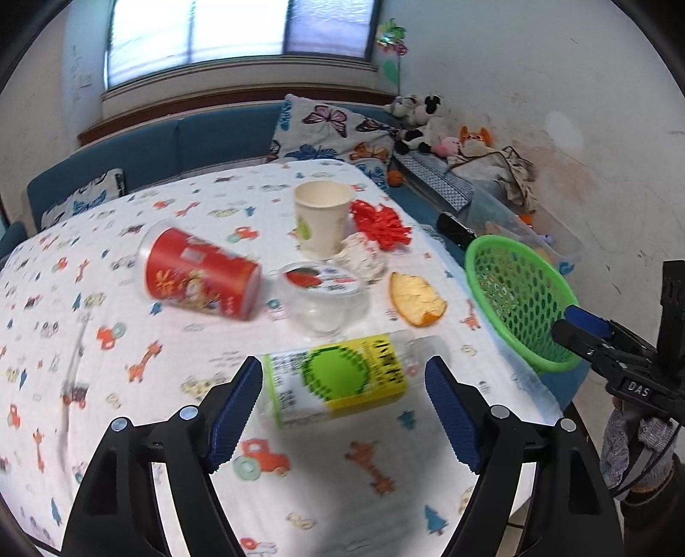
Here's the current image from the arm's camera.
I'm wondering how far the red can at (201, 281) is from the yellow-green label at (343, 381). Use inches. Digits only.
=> 5.8
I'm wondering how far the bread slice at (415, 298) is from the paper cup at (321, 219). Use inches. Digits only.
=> 5.2
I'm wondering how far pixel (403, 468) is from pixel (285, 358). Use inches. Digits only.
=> 5.2
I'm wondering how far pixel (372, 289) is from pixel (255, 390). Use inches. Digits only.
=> 8.6
